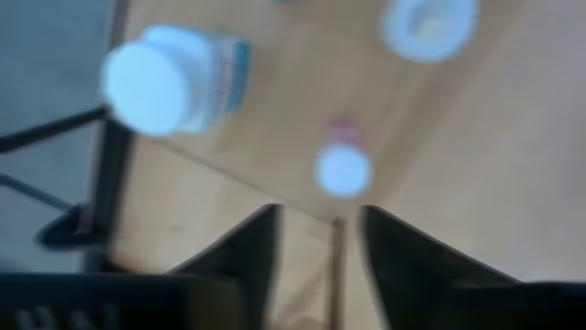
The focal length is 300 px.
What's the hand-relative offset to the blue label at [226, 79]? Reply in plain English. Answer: 1.9 inches to the left, 1.8 inches up and 3.0 inches forward to reach the blue label at [226, 79].
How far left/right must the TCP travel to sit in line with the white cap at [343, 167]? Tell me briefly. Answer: Estimate: 0.5 inches to the right.
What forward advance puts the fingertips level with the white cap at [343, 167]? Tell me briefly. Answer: Close to 1.7 inches.
